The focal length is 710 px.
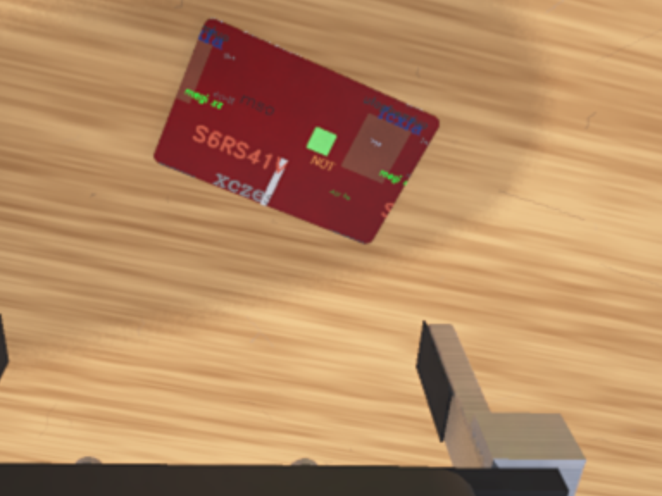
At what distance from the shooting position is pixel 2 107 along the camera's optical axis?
0.748ft

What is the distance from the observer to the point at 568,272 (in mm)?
279

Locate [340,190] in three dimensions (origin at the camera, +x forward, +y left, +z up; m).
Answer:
(0.253, -0.003, 0.021)

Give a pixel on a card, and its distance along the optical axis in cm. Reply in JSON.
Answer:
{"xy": [292, 133], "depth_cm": 24.1}

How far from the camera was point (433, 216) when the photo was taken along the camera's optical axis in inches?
10.32

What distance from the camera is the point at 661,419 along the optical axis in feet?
1.056

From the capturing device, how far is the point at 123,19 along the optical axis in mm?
218

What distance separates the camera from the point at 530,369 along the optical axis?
302 millimetres

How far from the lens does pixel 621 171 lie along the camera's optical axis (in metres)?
0.259

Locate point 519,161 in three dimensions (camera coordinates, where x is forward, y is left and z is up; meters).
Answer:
(0.254, -0.066, 0.031)

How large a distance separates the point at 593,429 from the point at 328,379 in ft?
0.399

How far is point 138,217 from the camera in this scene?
25.2cm
